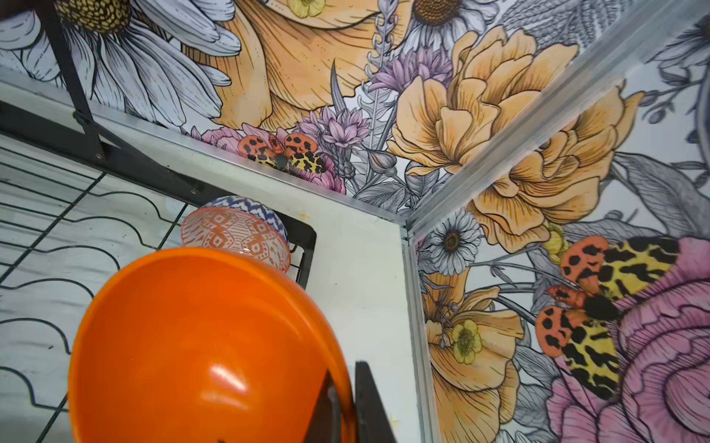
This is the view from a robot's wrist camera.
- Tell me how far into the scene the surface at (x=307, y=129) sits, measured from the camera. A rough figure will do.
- 40 cm.
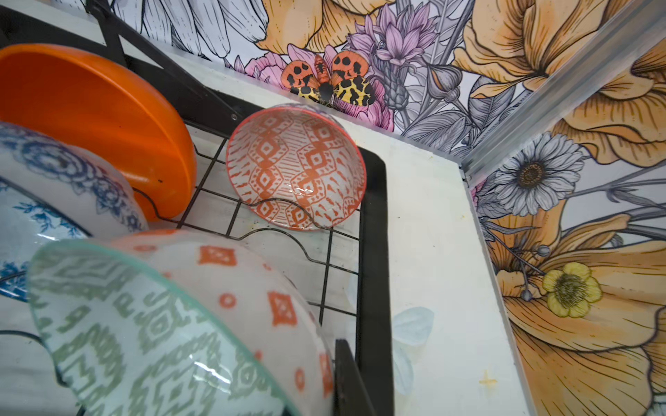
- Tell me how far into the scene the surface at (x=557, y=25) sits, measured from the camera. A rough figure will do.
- 29 cm.
